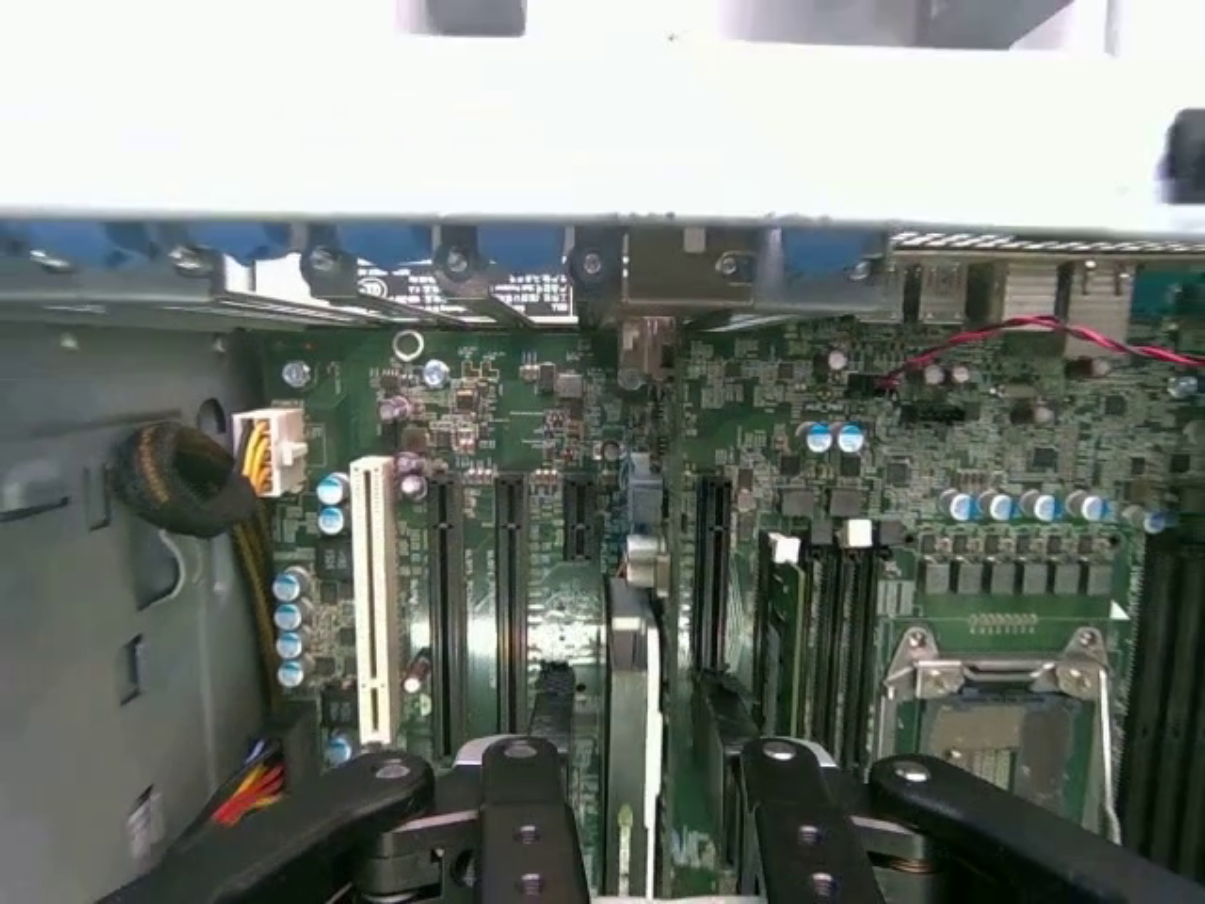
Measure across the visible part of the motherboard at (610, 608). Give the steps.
Physical size ≈ 27.2 cm
Edges: (280, 615), (1140, 599)
Size in the image = √((1140 − 280)² + (615 − 599)²) = 860 px
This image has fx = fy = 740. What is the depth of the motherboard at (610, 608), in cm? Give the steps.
Depth = focal length × physical size ÷ size in the image = 740 × 27.2 ÷ 860 = 23.4 cm
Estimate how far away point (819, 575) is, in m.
0.231
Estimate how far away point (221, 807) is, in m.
0.193
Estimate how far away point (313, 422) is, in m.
0.224
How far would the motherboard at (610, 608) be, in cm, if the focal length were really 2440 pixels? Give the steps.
Depth = focal length × physical size ÷ size in the image = 2440 × 27.2 ÷ 860 = 77.2 cm
